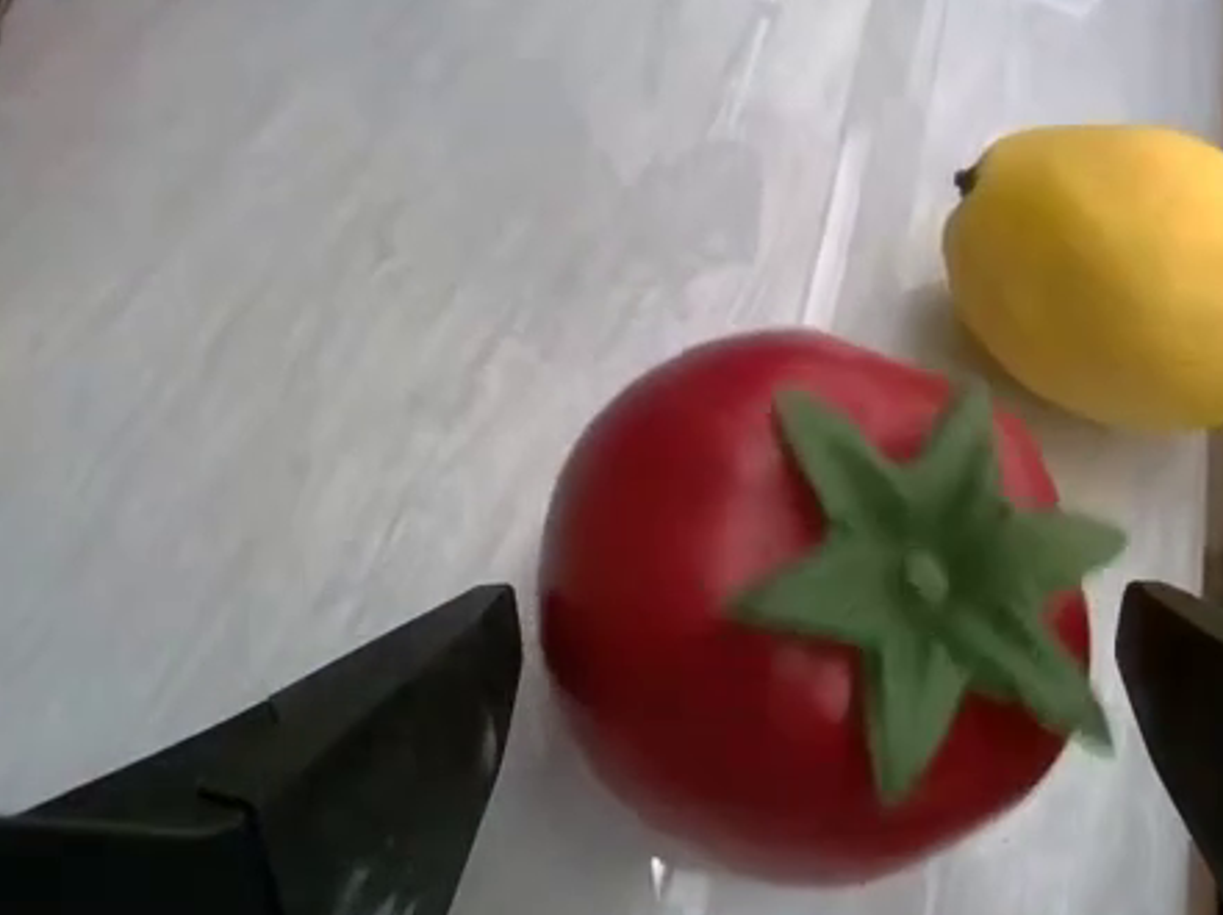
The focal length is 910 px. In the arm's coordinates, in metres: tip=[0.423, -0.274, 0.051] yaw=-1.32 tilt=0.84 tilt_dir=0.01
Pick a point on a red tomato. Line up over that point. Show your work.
Red tomato: at (808, 608)
Where the gripper would land: (825, 627)
Gap right in the image ≈ -0.007 m
Gap up in the image ≈ -0.002 m
Image right, in the arm's axes = (cos(yaw), sin(yaw)) = (cos(-1.32), sin(-1.32)) = (0.248, -0.969)
Image up, in the arm's axes = (-sin(yaw), cos(yaw)) = (0.969, 0.248)
Move = gap right × image right + gap up × image up = -0.007 × (0.248, -0.969) + (-0.002) × (0.969, 0.248) = (-0.004, 0.006) m
Target = tip + move = (0.423, -0.274) + (-0.004, 0.006) = (0.419, -0.268) m
Length of the move = √((-0.004)² + 0.006²) = 0.007 m
Already lined up (within 0.02 m)? 0.007 < 0.02, so yes
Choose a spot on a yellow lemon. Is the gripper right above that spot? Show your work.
Yellow lemon: at (1130, 270)
Where the gripper would land: (825, 627)
Gap right in the image ≈ 0.056 m
Gap up in the image ≈ 0.065 m
Image right, in the arm's axes = (cos(yaw), sin(yaw)) = (cos(-1.32), sin(-1.32)) = (0.248, -0.969)
Image up, in the arm's axes = (-sin(yaw), cos(yaw)) = (0.969, 0.248)
Move = gap right × image right + gap up × image up = 0.056 × (0.248, -0.969) + 0.065 × (0.969, 0.248) = (0.077, -0.038) m
Target = tip + move = (0.423, -0.274) + (0.077, -0.038) = (0.500, -0.312) m
Length of the move = √(0.077² + (-0.038)²) = 0.086 m
Lined up (within 0.02 m)? 0.086 ≥ 0.02, so no
